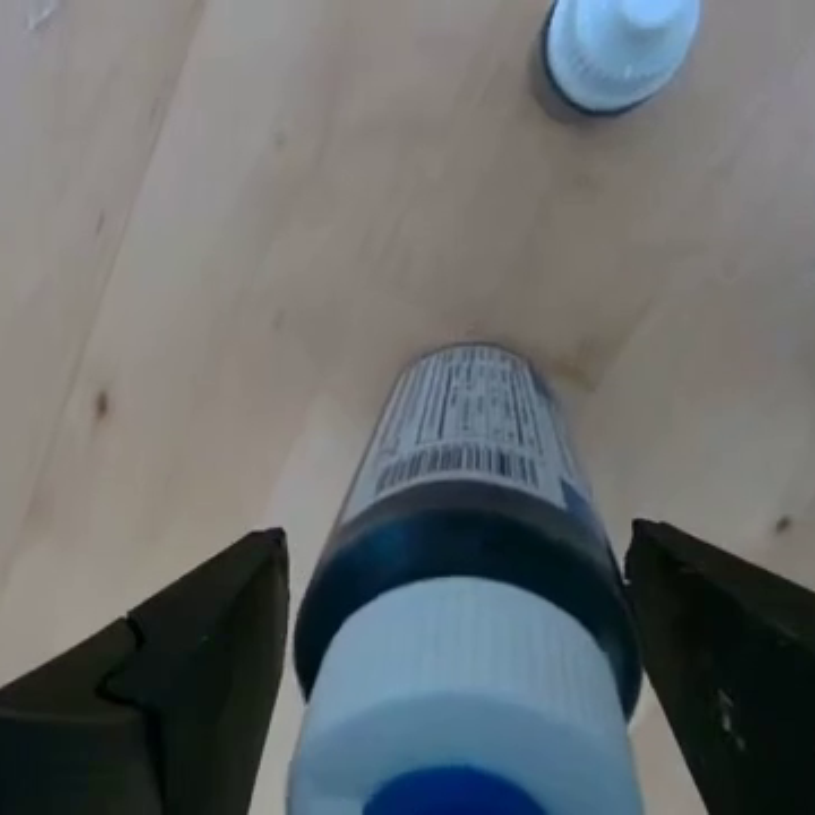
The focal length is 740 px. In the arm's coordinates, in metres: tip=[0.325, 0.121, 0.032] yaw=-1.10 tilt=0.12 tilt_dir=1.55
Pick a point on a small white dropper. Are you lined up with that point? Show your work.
Small white dropper: at (621, 50)
Going straight down, the gripper lands at: (457, 447)
Offset right in the picture ≈ 0.019 m
Offset up in the picture ≈ 0.066 m
Picture right, in the arm's axes = (cos(yaw), sin(yaw)) = (cos(-1.10), sin(-1.10)) = (0.454, -0.891)
Picture up, in the arm's axes = (-sin(yaw), cos(yaw)) = (0.891, 0.454)
Move = offset right × picture right + offset up × picture up = 0.019 × (0.454, -0.891) + 0.066 × (0.891, 0.454) = (0.067, 0.013) m
Target = tip + move = (0.325, 0.121) + (0.067, 0.013) = (0.392, 0.134) m
Distance to move = √(0.067² + 0.013²) = 0.068 m
Lined up (within 0.02 m)? 0.068 ≥ 0.02, so no
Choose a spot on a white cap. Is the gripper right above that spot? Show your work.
White cap: at (465, 675)
Going straight down, the gripper lands at: (457, 447)
Offset right in the picture ≈ 0.002 m
Offset up in the picture ≈ 0.013 m, after correcting for the viewing angle (in raw pixels, the point is below the landing spot)
Picture right, in the arm's axes = (cos(yaw), sin(yaw)) = (cos(-1.10), sin(-1.10)) = (0.454, -0.891)
Picture up, in the arm's axes = (-sin(yaw), cos(yaw)) = (0.891, 0.454)
Move = offset right × picture right + offset up × picture up = 0.002 × (0.454, -0.891) + 0.013 × (0.891, 0.454) = (0.012, 0.004) m
Target = tip + move = (0.325, 0.121) + (0.012, 0.004) = (0.337, 0.125) m
Distance to move = √(0.012² + 0.004²) = 0.013 m
Lined up (within 0.02 m)? 0.013 < 0.02, so yes
